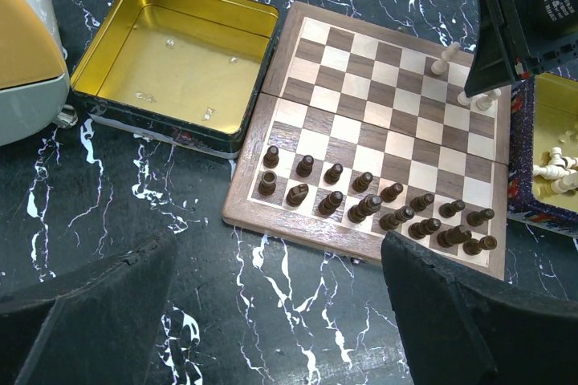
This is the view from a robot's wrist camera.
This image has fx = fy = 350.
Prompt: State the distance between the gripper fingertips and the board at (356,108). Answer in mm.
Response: 274 millimeters

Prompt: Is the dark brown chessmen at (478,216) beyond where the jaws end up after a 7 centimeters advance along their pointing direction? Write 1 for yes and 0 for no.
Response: 1

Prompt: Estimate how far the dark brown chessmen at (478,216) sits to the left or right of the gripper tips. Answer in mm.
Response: 198 millimeters right

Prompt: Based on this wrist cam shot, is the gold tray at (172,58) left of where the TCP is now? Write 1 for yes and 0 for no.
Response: 1

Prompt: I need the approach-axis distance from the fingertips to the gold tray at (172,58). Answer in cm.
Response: 29.9 centimeters

